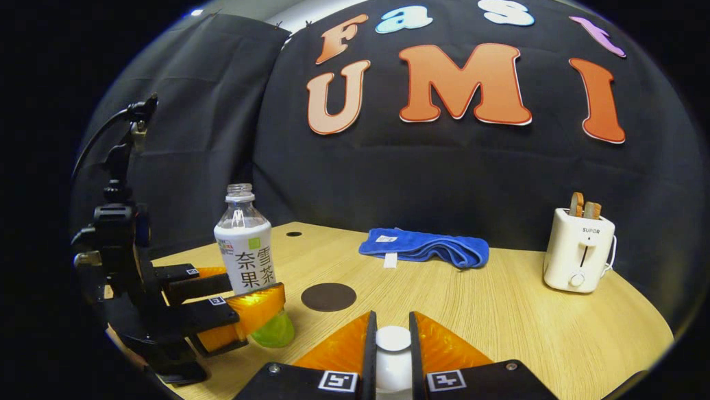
### Is the bottle located at (245, 253) less than 8 cm from the camera?
Nope

### Is the coaster located at (329, 297) less than 20 cm from the camera?
Nope

### Is point (288, 112) less than 50 cm from the camera?
Nope

### Is point (290, 349) less than 10 cm from the camera?
Nope

### Is point (430, 164) less than 100 cm from the camera?
Yep

### Is point (497, 103) less than 80 cm from the camera?
Yep

### Please compute the straight-line distance between the bottle located at (245, 253) and the coaster located at (329, 297). Roughly is fine.
20 cm

